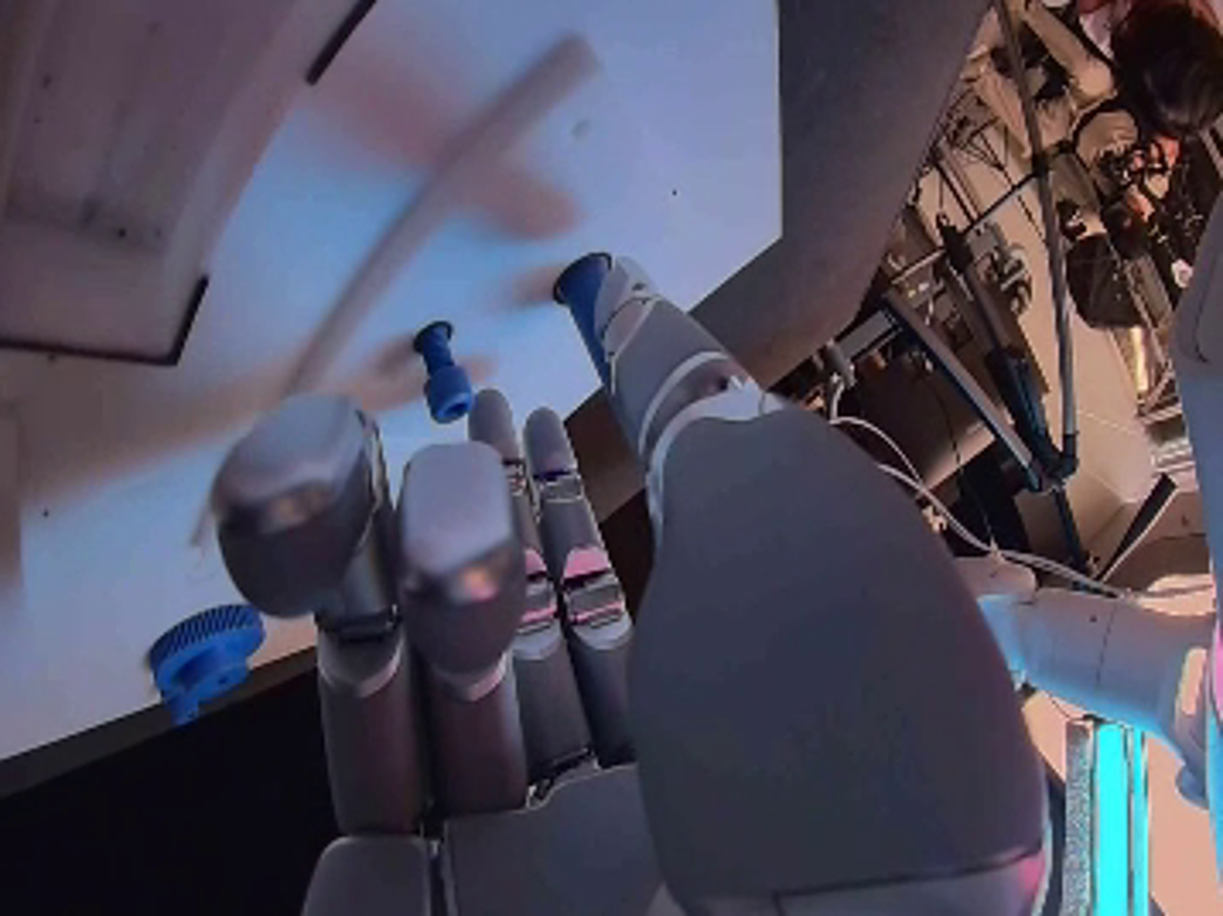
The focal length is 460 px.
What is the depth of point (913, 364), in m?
1.340
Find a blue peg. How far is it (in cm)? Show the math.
Position in the image: (442, 367)
Endpoints: (428, 327), (458, 418)
Size in the image = √((458 - 428)² + (418 - 327)²) = 96 px
Physical size ≈ 2.3 cm
Distance from the camera = focal length × physical size / size in the image = 460 × 2.3 / 96 = 11.0 cm
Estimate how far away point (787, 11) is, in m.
0.105
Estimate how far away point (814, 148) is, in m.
0.180
